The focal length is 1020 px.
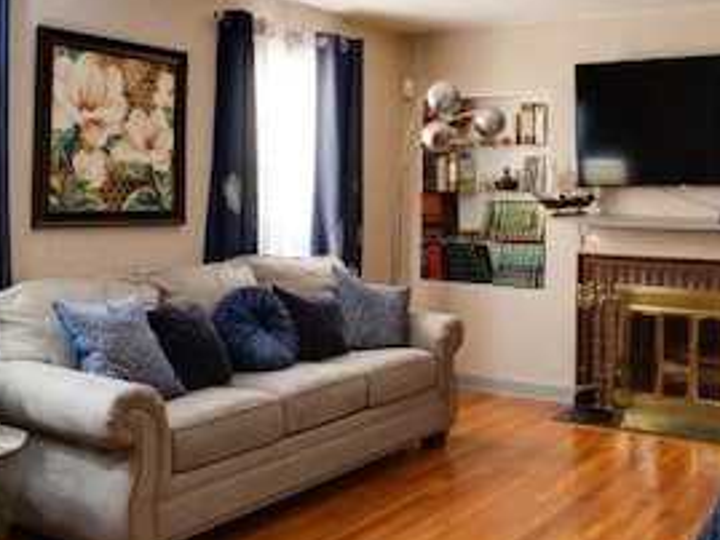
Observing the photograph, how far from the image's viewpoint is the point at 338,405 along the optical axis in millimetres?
4278

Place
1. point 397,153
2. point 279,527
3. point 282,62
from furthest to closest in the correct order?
point 397,153 > point 282,62 > point 279,527

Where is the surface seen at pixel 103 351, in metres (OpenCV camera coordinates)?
(-0.91, 0.29, 3.72)

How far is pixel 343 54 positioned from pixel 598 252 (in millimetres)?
1905

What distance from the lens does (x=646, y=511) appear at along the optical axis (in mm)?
4078

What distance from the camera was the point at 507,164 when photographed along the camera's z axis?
6.57 metres

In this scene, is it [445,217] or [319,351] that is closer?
[319,351]

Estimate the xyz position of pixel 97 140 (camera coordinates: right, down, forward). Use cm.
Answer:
(-116, -58, 465)

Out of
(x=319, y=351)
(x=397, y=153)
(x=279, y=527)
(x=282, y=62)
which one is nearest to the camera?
(x=279, y=527)

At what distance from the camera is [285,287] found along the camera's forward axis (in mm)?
4961

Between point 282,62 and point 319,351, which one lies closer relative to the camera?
point 319,351

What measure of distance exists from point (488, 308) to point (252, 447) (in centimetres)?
302

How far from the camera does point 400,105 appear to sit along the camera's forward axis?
22.1ft

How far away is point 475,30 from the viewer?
6.49 m

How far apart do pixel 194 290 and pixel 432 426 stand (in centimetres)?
133

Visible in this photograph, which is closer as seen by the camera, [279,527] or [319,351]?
[279,527]

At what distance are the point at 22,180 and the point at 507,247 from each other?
3.19 meters

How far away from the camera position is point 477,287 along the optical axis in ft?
21.7

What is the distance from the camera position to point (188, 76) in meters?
5.08

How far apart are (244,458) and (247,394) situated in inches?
9.9

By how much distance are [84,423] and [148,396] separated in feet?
0.71

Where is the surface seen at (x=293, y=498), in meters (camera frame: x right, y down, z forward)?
(-0.27, 0.96, 4.26)

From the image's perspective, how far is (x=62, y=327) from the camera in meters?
3.82
